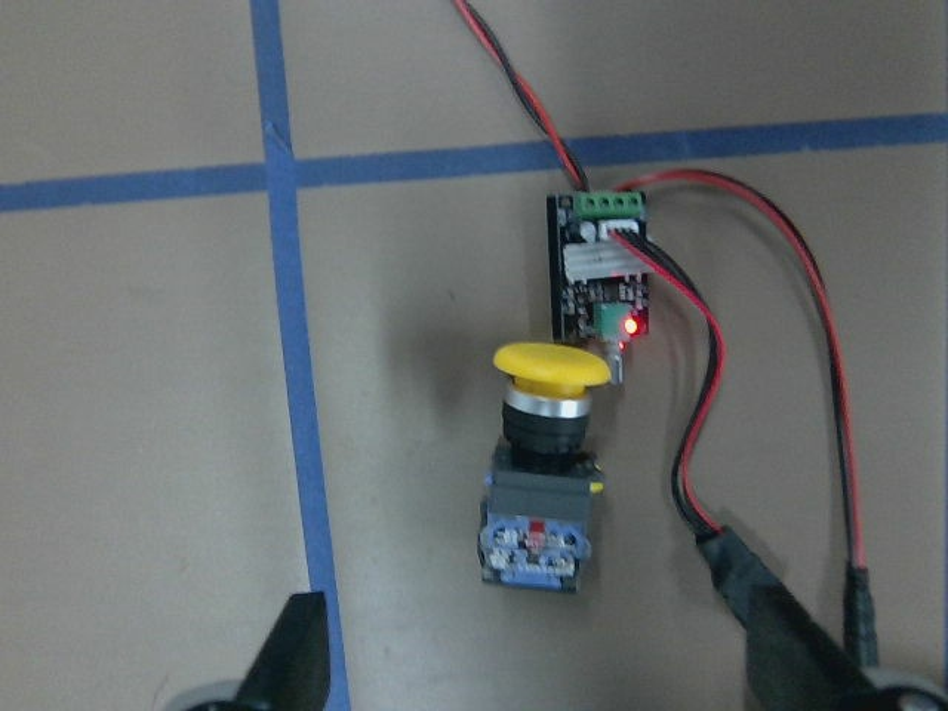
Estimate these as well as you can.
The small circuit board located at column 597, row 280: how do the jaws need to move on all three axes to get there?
2.8 centimetres right, 7.5 centimetres up, 8.8 centimetres forward
